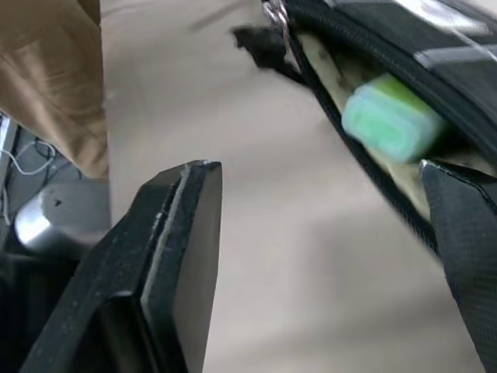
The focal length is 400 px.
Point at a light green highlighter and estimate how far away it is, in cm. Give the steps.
Location: (385, 116)
Edge pixels: (355, 93), (427, 149)
Apparent size = √((427 - 355)² + (149 - 93)²) = 91 px
True size ≈ 2.5 cm
Depth = focal length × true size / apparent size = 400 × 2.5 / 91 = 11.0 cm
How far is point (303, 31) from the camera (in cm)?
13.0
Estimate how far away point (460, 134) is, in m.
0.093
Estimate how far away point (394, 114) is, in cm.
10.4
